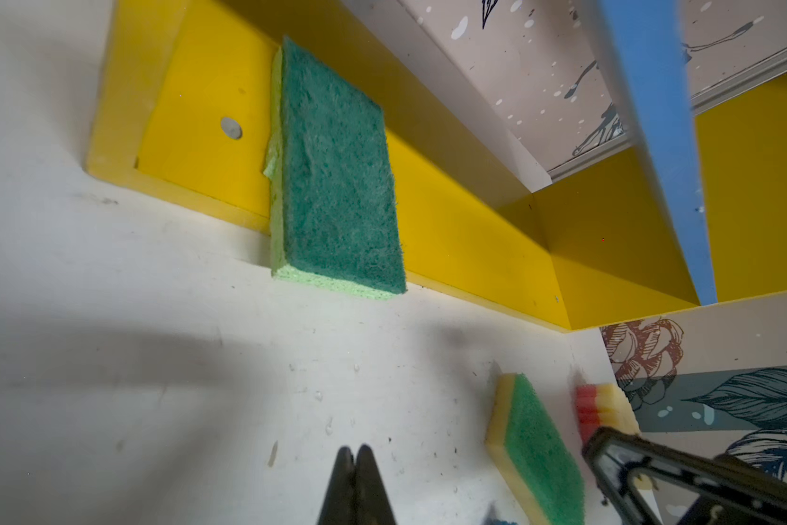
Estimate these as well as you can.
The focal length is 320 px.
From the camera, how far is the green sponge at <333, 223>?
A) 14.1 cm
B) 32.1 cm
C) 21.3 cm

A

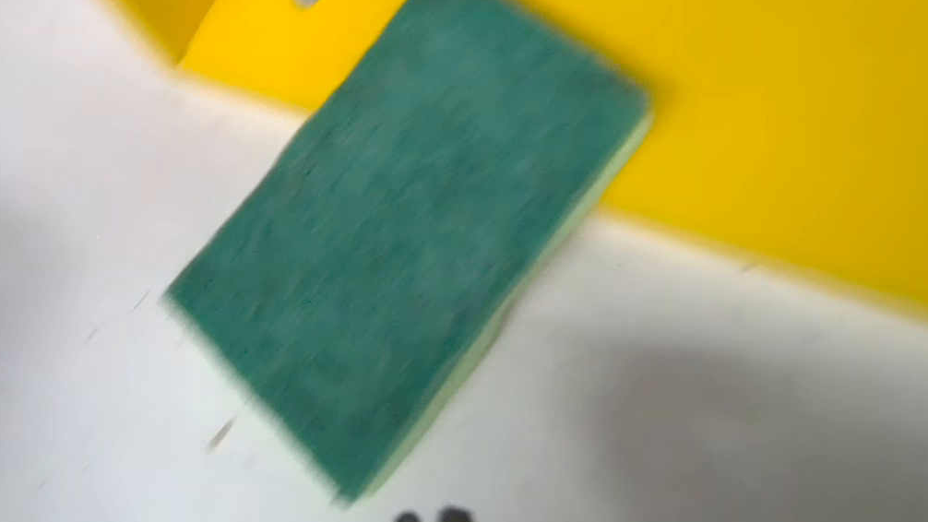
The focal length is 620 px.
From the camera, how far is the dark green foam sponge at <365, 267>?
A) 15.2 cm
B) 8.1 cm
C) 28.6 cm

A

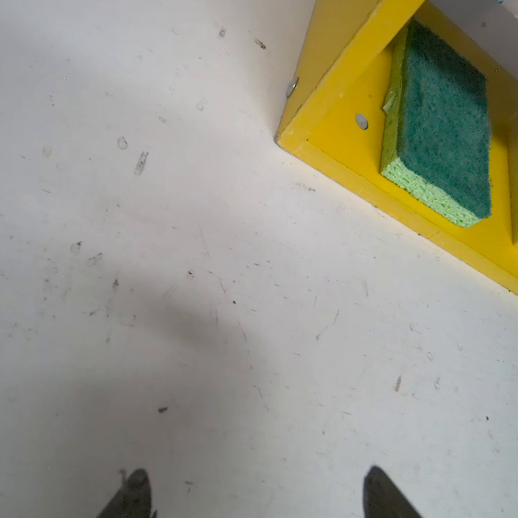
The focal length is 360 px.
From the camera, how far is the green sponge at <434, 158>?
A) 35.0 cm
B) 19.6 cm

B

